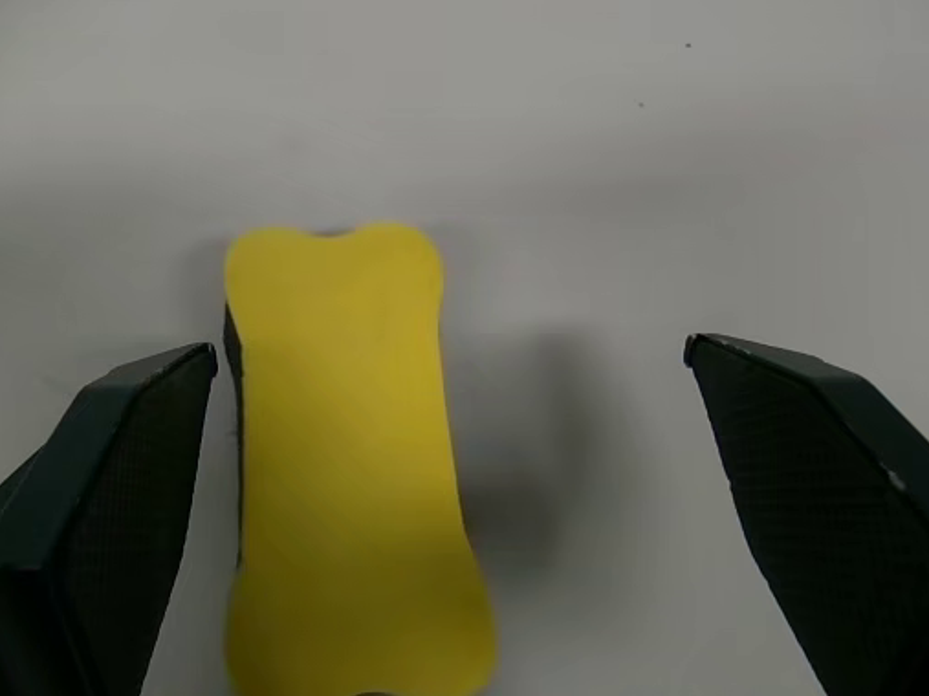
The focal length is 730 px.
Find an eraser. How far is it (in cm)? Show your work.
Pixel: (347, 460)
Edge pixels: (340, 233), (363, 694)
Span in pixels = √((363 − 340)² + (694 − 233)²) = 462 px
Actual span ≈ 7.2 cm
Distance from the camera = focal length × actual span / span in pixels = 730 × 7.2 / 462 = 11.4 cm
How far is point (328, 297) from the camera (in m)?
0.121
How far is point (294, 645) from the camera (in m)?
0.093
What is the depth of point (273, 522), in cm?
10.1
